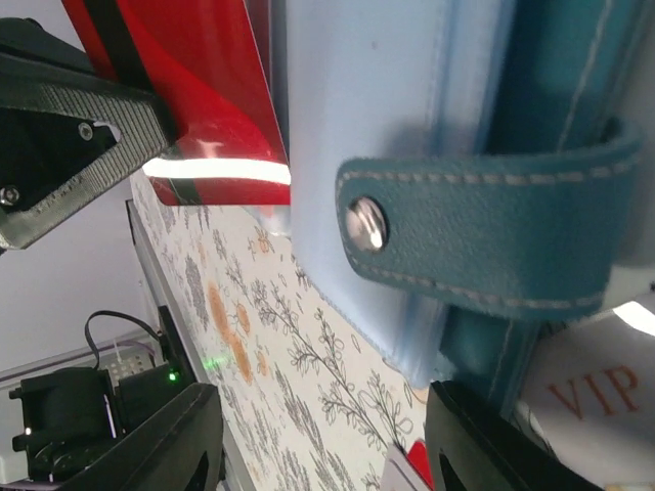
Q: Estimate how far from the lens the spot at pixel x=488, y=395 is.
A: 84 millimetres.
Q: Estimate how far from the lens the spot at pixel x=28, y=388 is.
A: 380 millimetres.
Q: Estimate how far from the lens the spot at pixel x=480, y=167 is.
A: 54 millimetres.
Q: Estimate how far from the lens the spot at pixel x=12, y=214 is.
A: 145 millimetres.
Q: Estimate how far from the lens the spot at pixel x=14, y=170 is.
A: 143 millimetres.
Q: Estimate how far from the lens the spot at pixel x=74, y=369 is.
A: 411 millimetres.
